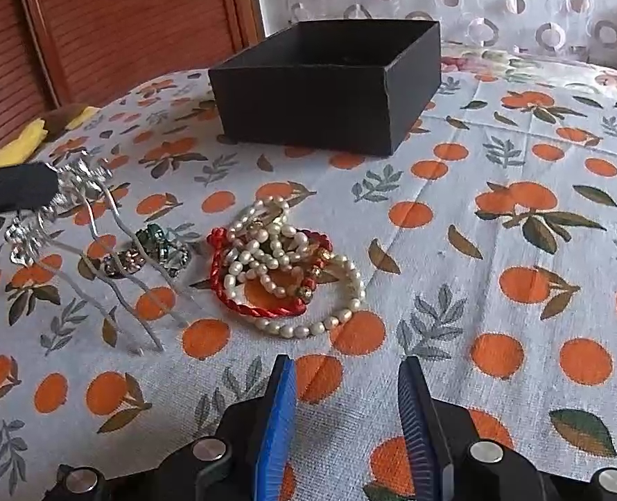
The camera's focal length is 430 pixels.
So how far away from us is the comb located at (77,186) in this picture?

6.6 in

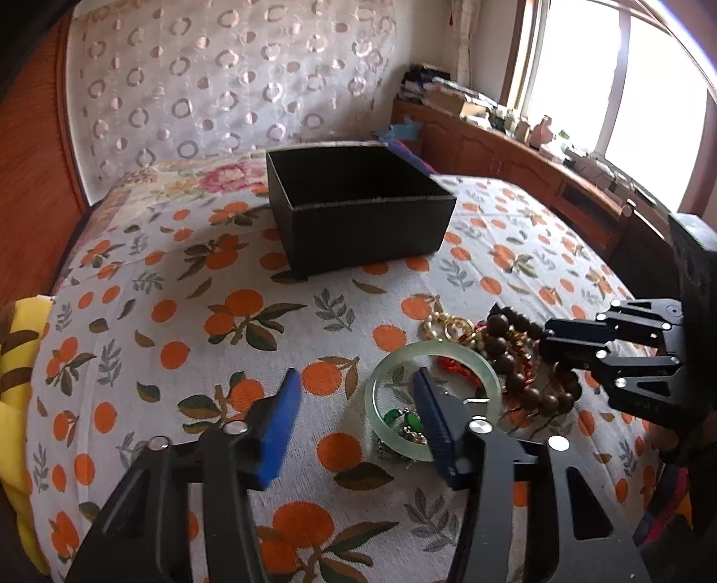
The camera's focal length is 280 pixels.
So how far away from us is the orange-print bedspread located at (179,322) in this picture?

6.2 in

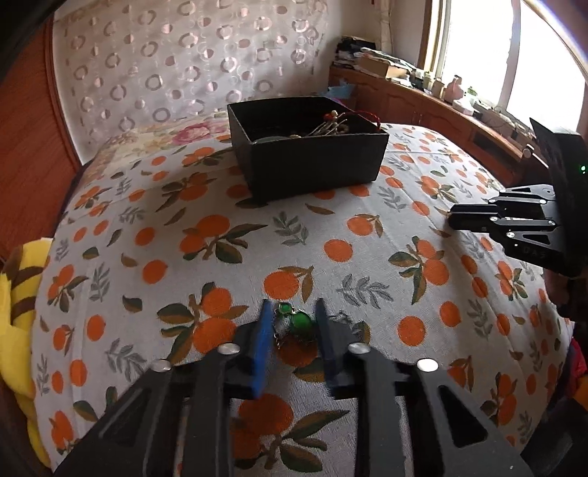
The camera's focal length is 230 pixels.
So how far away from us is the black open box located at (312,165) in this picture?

6.9 in

